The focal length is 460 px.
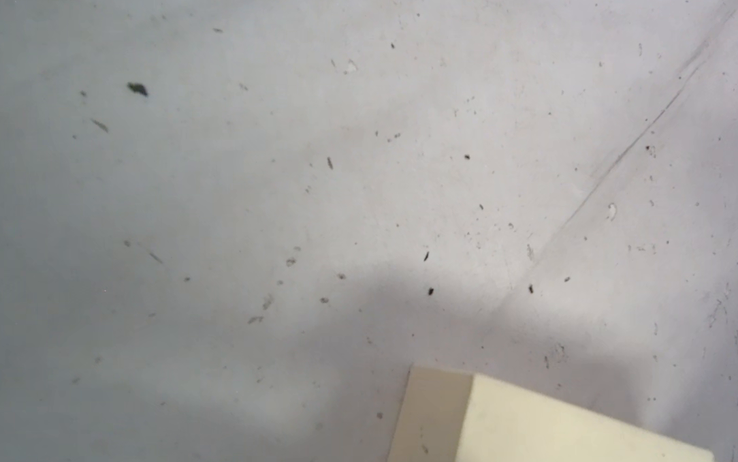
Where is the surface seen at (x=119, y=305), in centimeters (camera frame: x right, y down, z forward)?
(-5.3, 1.6, 10.6)

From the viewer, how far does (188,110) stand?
117 mm

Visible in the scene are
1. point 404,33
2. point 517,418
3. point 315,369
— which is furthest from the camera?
point 404,33

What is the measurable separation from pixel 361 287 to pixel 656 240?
0.394 ft

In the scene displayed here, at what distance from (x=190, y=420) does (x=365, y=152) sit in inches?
2.97

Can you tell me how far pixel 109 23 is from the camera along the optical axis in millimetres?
116

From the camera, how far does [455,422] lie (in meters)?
0.093

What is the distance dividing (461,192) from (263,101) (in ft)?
0.192

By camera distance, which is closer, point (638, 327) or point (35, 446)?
point (35, 446)

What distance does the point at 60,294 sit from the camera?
103 mm

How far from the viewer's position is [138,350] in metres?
0.105

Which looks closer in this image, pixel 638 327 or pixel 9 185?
pixel 9 185

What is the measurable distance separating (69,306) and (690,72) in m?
0.227

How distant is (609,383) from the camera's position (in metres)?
0.146

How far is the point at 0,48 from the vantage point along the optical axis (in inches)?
4.26

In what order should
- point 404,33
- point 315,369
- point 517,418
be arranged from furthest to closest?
point 404,33 > point 315,369 > point 517,418

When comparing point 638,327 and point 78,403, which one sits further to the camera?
point 638,327

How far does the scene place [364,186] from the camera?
12.8 centimetres

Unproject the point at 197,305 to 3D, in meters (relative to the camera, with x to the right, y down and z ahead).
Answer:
(-0.038, 0.017, 0.110)

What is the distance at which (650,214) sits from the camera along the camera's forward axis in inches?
6.49

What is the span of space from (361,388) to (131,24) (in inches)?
3.76

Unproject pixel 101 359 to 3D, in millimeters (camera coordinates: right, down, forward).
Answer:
(-56, 26, 103)

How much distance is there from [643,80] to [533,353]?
113 millimetres
